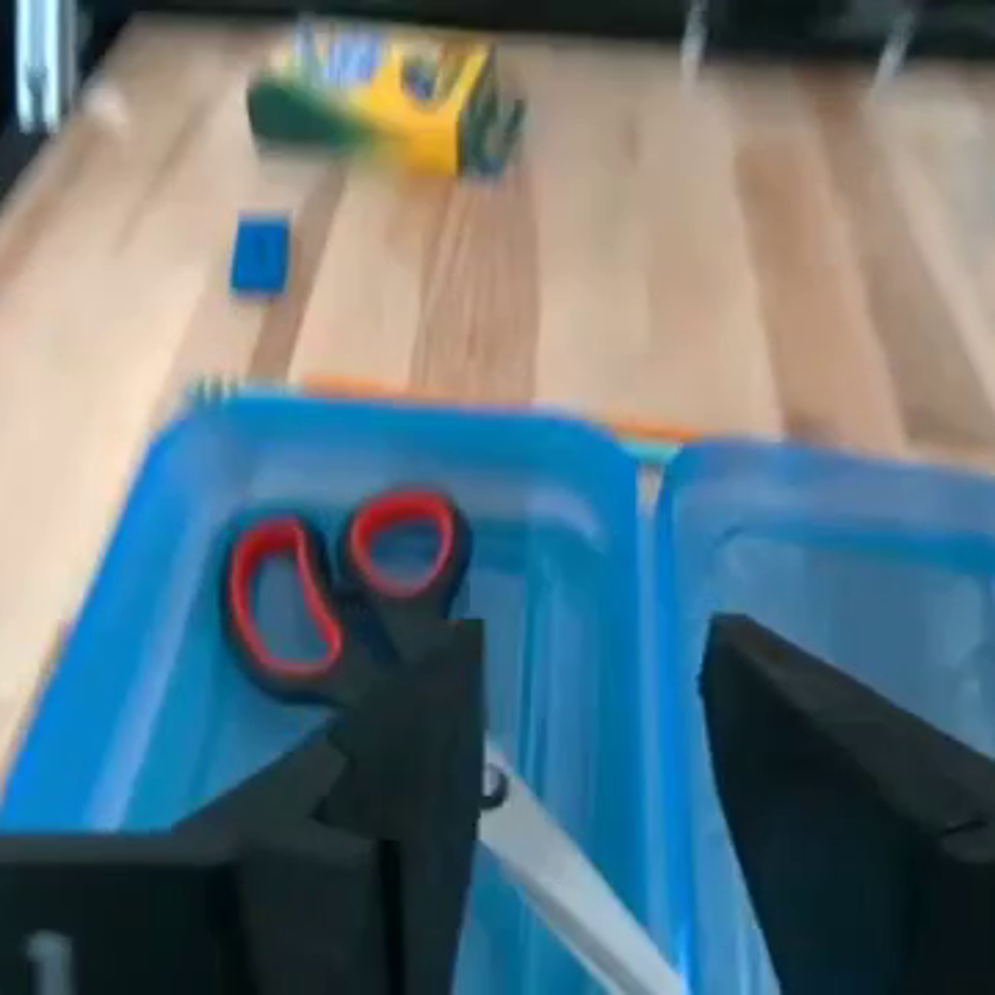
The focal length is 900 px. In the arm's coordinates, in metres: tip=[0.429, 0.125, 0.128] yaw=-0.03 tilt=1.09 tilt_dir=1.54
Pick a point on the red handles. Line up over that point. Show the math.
Red handles: pixel (333, 626)
Going straight down, the gripper lands at: (566, 952)
Gap right in the image: about -0.061 m
Gap up in the image: about 0.078 m
Image right, in the arm's axes = (cos(yaw), sin(yaw)) = (cos(-0.03), sin(-0.03)) = (1.000, -0.030)
Image up, in the arm's axes = (-sin(yaw), cos(yaw)) = (0.030, 1.000)
Move = gap right * image right + gap up * image up = -0.061 * (1.000, -0.030) + 0.078 * (0.030, 1.000) = (-0.059, 0.080) m
New position = tip + move = (0.429, 0.125) + (-0.059, 0.080) = (0.370, 0.205) m
Distance to move = sqrt((-0.059)^2 + 0.080^2) = 0.099 m
Lined up before the move (within 0.02 m)? 0.099 >= 0.02, so no
